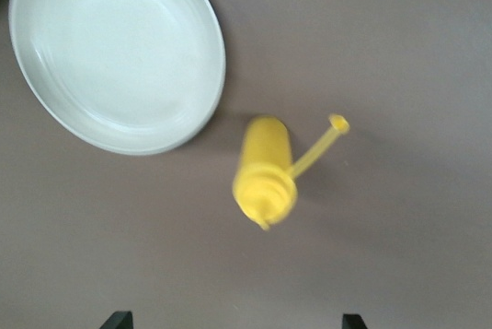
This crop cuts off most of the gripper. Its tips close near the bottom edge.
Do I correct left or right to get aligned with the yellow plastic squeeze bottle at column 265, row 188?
right

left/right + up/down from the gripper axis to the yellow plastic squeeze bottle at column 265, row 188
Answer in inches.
0.5 to the right, 2.0 up

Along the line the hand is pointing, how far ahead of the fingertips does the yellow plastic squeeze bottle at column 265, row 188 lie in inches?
4.3

